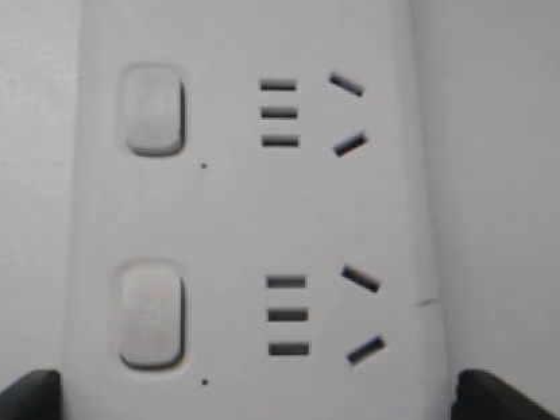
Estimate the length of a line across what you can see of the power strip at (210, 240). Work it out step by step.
Actual span ≈ 7.1 cm
Endpoints: (70, 240), (432, 240)
Span in the image = 432 - 70 = 362 px
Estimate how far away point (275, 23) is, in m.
0.14
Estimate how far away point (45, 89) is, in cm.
16.8
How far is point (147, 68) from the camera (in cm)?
14.0
